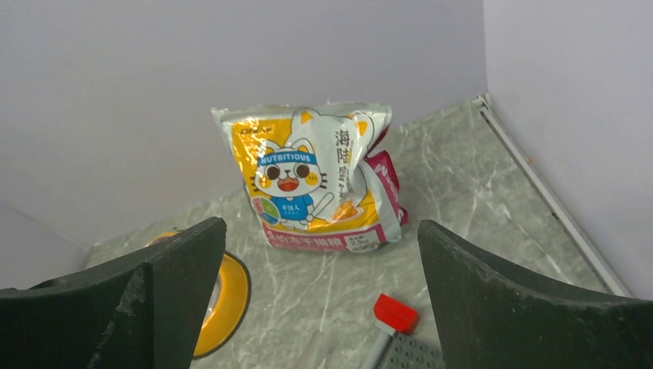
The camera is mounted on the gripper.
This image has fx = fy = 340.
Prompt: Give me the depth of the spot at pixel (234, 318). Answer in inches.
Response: 25.1

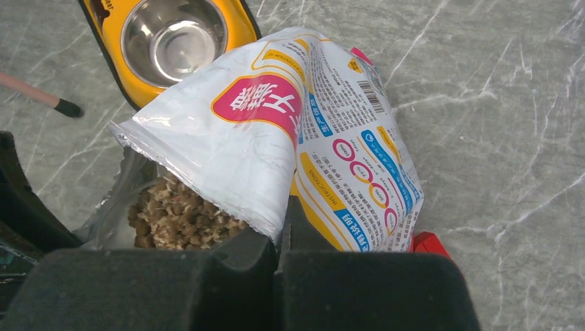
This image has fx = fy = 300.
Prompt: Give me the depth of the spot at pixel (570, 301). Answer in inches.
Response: 15.0

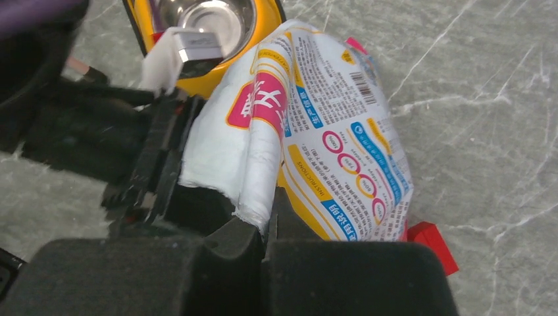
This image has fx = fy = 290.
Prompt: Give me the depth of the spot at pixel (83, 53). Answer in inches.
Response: 16.7

